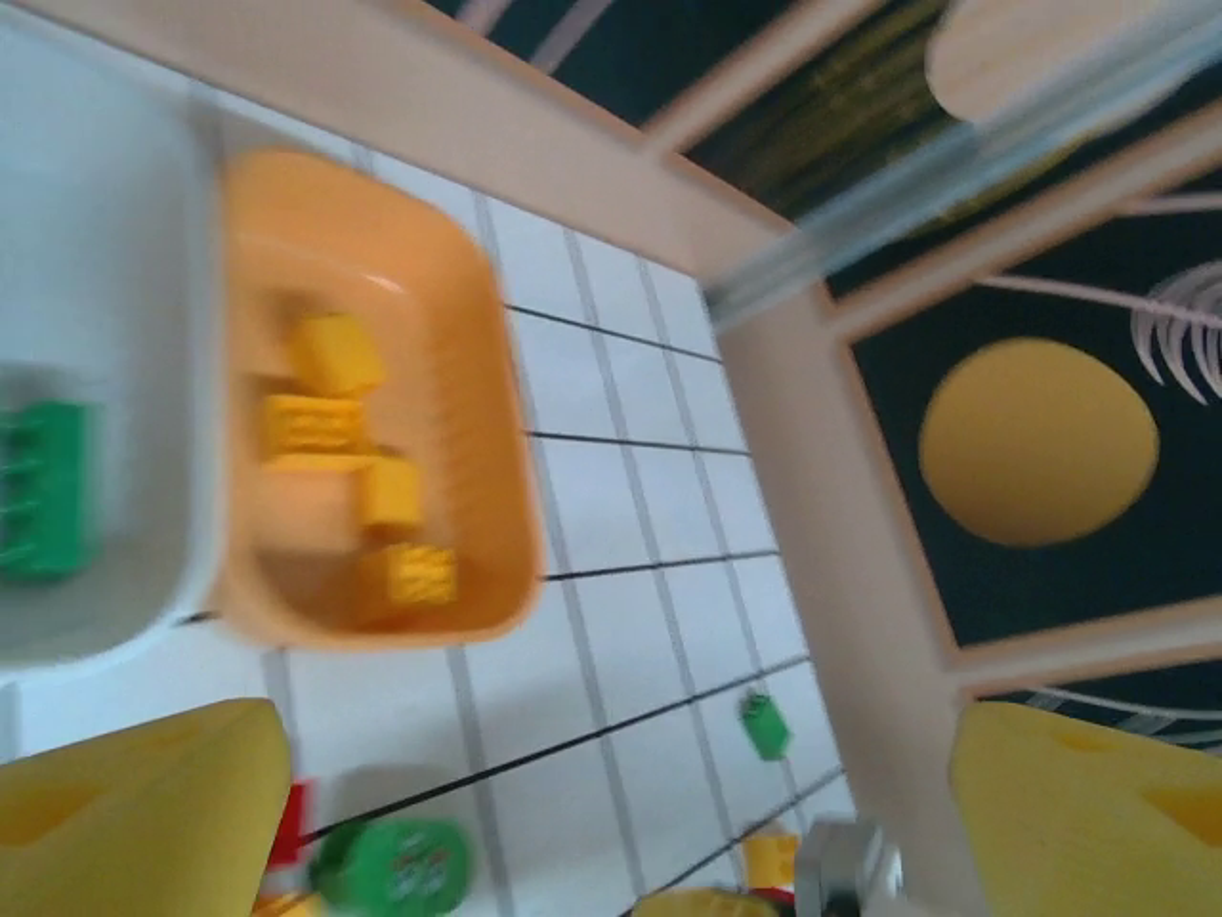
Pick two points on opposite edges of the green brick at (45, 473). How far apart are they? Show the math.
Physical span ≈ 6.7 cm
Edges: (45, 400), (45, 583)
Span in pixels = 583 − 400 = 183 px
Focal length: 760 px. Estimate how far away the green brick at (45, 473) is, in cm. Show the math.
Depth = focal length × physical span / span in pixels = 760 × 6.7 / 183 = 27.8 cm
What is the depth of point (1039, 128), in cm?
63.1
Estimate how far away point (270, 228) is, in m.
0.391
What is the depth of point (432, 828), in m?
0.331
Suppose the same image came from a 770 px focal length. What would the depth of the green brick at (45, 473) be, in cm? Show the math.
Depth = focal length × physical span / span in pixels = 770 × 6.7 / 183 = 28.2 cm
